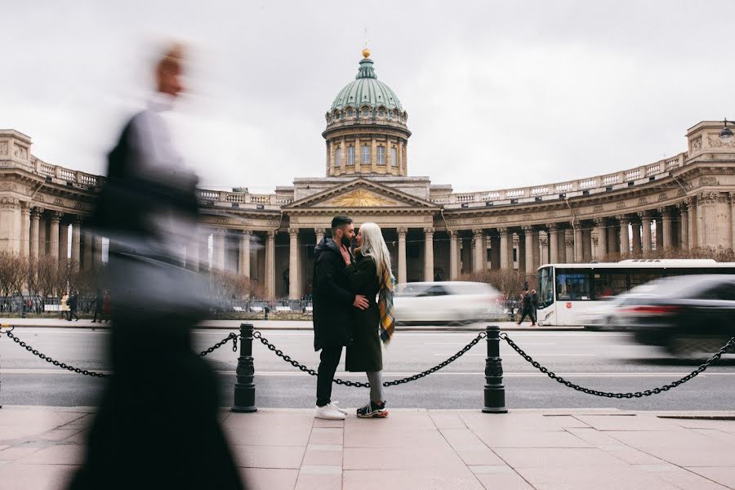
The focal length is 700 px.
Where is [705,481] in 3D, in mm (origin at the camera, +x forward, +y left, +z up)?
(5488, -2652, -1857)

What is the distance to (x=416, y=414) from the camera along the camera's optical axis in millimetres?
8516

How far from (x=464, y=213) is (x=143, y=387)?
238 ft

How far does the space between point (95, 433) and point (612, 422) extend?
6440 mm

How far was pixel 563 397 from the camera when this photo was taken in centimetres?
1080

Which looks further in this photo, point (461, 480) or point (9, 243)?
point (9, 243)

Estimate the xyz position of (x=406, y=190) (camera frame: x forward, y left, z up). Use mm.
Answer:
(77688, -4313, 6038)

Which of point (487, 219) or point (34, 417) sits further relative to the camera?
point (487, 219)

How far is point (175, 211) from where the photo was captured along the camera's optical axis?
122 inches

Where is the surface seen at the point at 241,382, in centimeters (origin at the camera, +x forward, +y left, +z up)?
(845, 152, -166)

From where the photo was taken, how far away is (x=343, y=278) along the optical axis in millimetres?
8055

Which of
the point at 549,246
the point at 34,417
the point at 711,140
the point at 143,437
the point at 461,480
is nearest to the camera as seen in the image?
the point at 143,437

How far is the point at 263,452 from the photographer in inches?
251

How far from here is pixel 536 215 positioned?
69.5 m

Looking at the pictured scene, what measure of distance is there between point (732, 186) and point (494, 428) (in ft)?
168

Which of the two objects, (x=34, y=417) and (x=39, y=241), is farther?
(x=39, y=241)

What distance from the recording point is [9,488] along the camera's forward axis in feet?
16.5

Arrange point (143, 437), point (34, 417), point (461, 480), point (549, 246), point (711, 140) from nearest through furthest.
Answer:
point (143, 437) < point (461, 480) < point (34, 417) < point (711, 140) < point (549, 246)

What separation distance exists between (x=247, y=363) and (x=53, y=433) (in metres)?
2.36

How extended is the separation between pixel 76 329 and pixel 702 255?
40500 mm

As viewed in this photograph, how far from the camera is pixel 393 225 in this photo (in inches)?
2906

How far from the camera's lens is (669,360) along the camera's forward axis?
15922mm

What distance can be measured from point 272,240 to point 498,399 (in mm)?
66174
